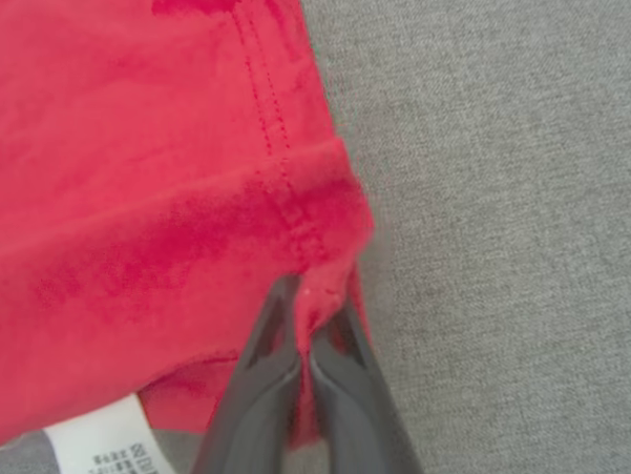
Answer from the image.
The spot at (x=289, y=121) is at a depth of 15.1 cm.
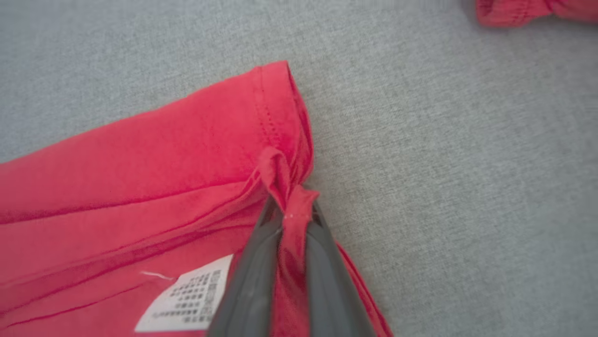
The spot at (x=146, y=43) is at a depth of 13.2 cm.
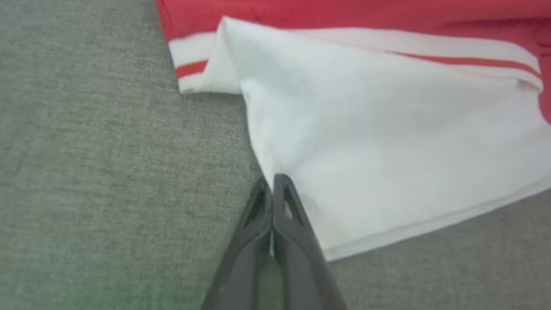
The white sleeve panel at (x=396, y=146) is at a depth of 11.3 cm.
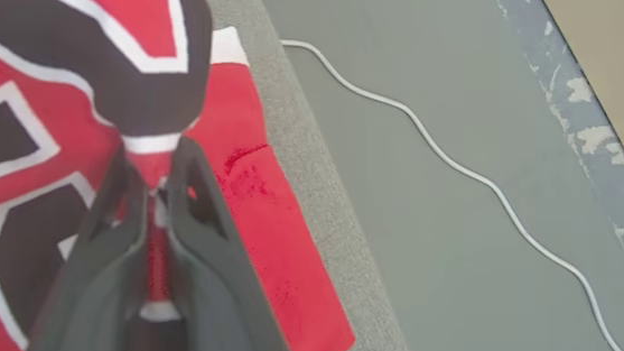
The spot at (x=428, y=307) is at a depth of 69.1 cm.
